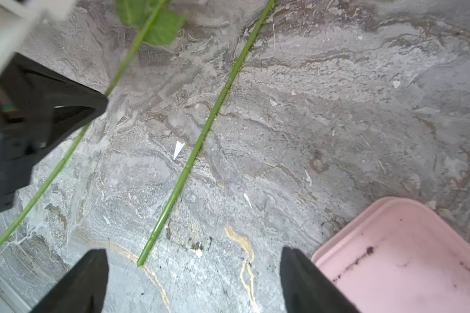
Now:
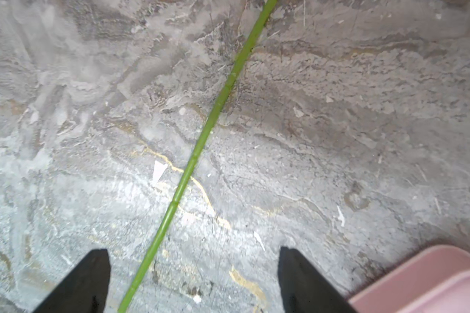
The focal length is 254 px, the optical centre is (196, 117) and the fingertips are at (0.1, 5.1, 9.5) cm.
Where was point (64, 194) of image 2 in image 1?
[113, 168]
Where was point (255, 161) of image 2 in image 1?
[244, 138]
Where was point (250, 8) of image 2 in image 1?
[241, 41]
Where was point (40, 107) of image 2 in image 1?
[109, 108]
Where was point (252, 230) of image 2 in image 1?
[242, 191]
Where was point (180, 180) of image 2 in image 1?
[192, 153]
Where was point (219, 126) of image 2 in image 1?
[220, 115]
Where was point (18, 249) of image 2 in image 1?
[74, 211]
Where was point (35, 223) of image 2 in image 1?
[90, 190]
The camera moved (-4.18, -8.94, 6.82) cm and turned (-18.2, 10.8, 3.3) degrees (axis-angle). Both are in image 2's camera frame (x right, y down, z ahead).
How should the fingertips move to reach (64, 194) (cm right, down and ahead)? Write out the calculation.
Match in image 1: (113, 168)
Lens distortion: small
With the camera's turn undone = (113, 168) rotated by (18.2, -10.8, -3.3) degrees = (58, 94)
Disparity in y = 94 - 194 = -100 px
Pixels from centre = 94 - 117 = -23 px
Depth = (focal length * move down - pixels from centre * move ahead) / disparity = (254 * (-8.94) - (-23) * 6.82) / (-100) = (-2270.76 - (-156.86)) / (-100) = -2113.9 / (-100) = 21.1 cm
Right of the camera ≈ -10.9 cm
Down from the camera ≈ 6.0 cm
From the fingertips = (right, down, depth) - fingertips = (-10.9, 6.0, 21.1) - (0.1, 5.1, 9.5) = (-11.0, 0.9, 11.6) cm
Between the fingers? no
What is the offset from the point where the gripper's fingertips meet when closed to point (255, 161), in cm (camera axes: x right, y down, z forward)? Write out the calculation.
Match in image 1: (244, 138)
Lens distortion: small
With the camera's turn undone = (244, 138) rotated by (18.2, -10.8, -3.3) degrees = (195, 55)
Disparity in y = 55 - 161 = -106 px
Pixels from centre = 55 - 117 = -62 px
Depth = (focal length * move down - pixels from centre * move ahead) / disparity = (254 * (-8.94) - (-62) * 6.82) / (-106) = (-2270.76 - (-422.84)) / (-106) = -1847.92 / (-106) = 17.4 cm
Right of the camera ≈ 4.1 cm
Down from the camera ≈ 2.8 cm
From the fingertips = (right, down, depth) - fingertips = (4.1, 2.8, 17.4) - (0.1, 5.1, 9.5) = (4.0, -2.3, 7.9) cm
Between the fingers? no
